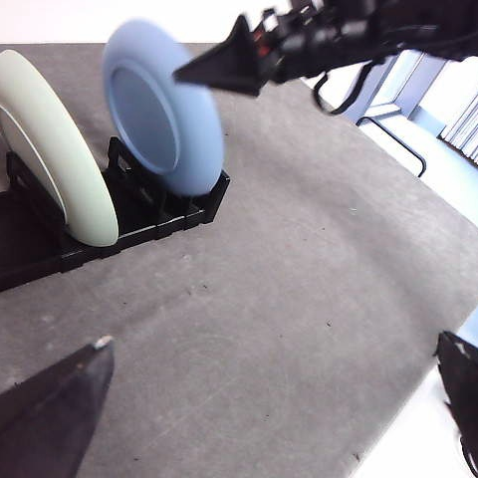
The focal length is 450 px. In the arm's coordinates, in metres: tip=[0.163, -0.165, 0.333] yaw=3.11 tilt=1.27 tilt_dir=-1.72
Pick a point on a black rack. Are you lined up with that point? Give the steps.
Black rack: at (11, 239)
Going straight down, the gripper lands: below the image
Error right in the image ≈ -0.192 m
Error up in the image ≈ 0.291 m
Image right, in the arm's axes = (cos(yaw), sin(yaw)) = (cos(3.11), sin(3.11)) = (-1.000, 0.032)
Image up, in the arm's axes = (-sin(yaw), cos(yaw)) = (-0.032, -1.000)
Move = error right × image right + error up × image up = -0.192 × (-1.000, 0.032) + 0.291 × (-0.032, -1.000) = (0.183, -0.297) m
New position = tip + move = (0.163, -0.165) + (0.183, -0.297) = (0.346, -0.462) m
Distance to move = √(0.183² + (-0.297)²) = 0.349 m
Lined up (within 0.02 m)? 0.349 ≥ 0.02, so no
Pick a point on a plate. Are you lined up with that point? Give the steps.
Plate: at (37, 126)
Going straight down, the gripper lands: below the image
Error right in the image ≈ -0.159 m
Error up in the image ≈ 0.258 m
Image right, in the arm's axes = (cos(yaw), sin(yaw)) = (cos(3.11), sin(3.11)) = (-1.000, 0.032)
Image up, in the arm's axes = (-sin(yaw), cos(yaw)) = (-0.032, -1.000)
Move = error right × image right + error up × image up = -0.159 × (-1.000, 0.032) + 0.258 × (-0.032, -1.000) = (0.151, -0.263) m
New position = tip + move = (0.163, -0.165) + (0.151, -0.263) = (0.314, -0.428) m
Distance to move = √(0.151² + (-0.263)²) = 0.303 m
Lined up (within 0.02 m)? 0.303 ≥ 0.02, so no
